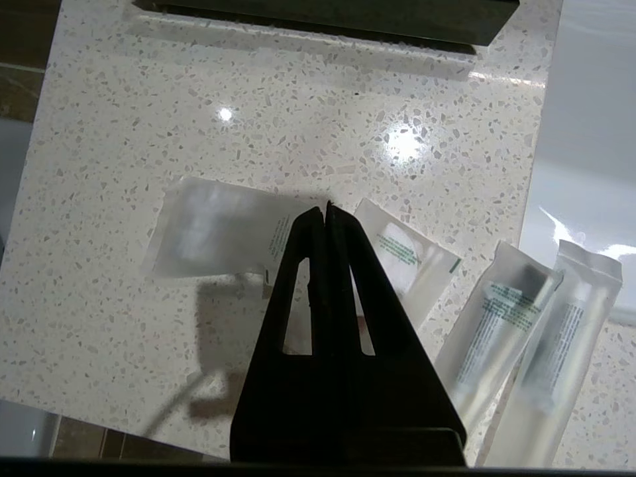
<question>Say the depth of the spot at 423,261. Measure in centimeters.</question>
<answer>It's roughly 25.2 centimeters from the lens.</answer>
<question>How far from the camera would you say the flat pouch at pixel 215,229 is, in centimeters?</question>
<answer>About 25.2 centimeters.</answer>
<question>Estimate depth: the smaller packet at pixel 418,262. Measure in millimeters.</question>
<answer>252 millimeters, roughly.</answer>
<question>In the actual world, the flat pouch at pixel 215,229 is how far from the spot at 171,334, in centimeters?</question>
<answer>Straight line: 7.1 centimeters.</answer>
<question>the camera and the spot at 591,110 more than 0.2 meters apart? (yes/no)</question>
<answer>Yes</answer>
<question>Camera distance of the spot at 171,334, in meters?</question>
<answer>It's roughly 0.257 meters from the lens.</answer>
